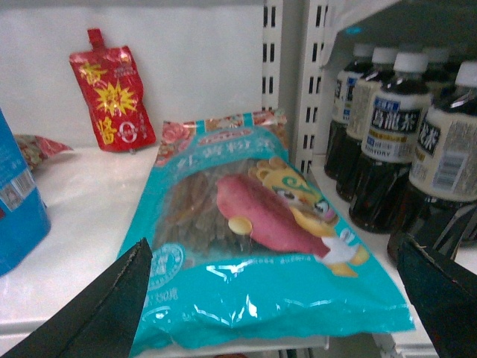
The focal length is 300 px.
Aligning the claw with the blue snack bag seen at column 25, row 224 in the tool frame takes 0.222 meters left and 0.106 meters down.
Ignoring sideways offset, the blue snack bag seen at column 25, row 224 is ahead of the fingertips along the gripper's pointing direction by 0.156 meters.
